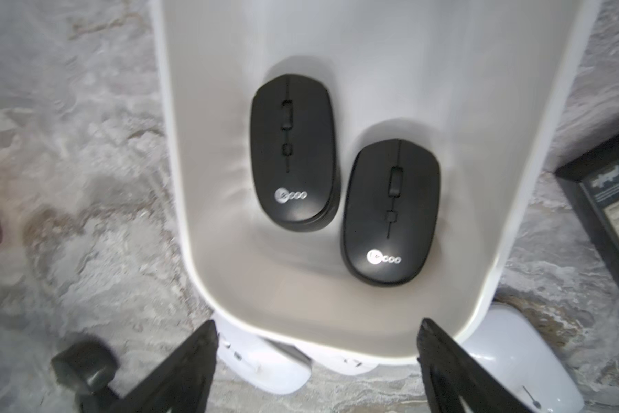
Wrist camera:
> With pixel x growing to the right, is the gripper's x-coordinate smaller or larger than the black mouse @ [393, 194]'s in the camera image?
smaller
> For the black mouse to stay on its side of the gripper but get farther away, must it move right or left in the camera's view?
right
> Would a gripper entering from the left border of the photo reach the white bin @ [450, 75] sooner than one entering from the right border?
no
